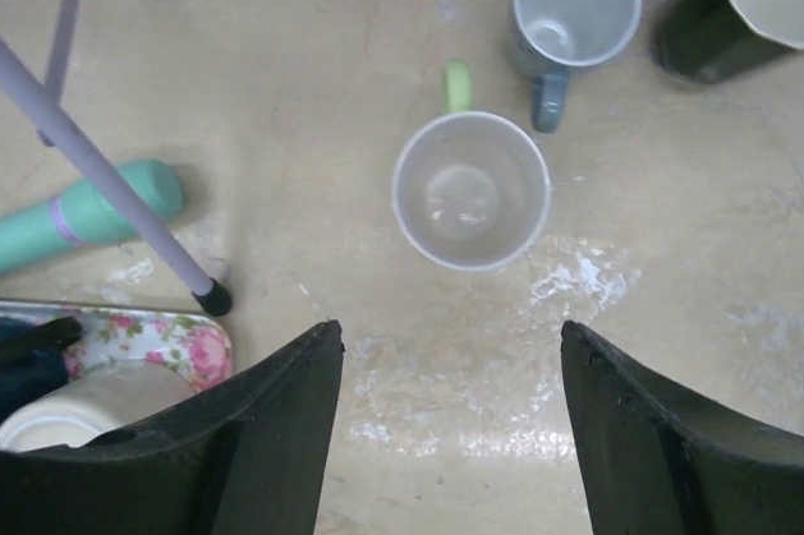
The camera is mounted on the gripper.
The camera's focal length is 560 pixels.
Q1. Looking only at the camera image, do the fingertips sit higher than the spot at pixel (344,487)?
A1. Yes.

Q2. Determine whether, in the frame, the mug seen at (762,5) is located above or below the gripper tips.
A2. The mug seen at (762,5) appears above the gripper tips in the frame.

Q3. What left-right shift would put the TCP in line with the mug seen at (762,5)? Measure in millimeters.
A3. From here, 158mm right.

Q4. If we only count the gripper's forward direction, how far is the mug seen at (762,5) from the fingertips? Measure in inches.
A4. About 8.0in.

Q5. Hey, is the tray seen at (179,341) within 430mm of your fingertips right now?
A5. Yes.

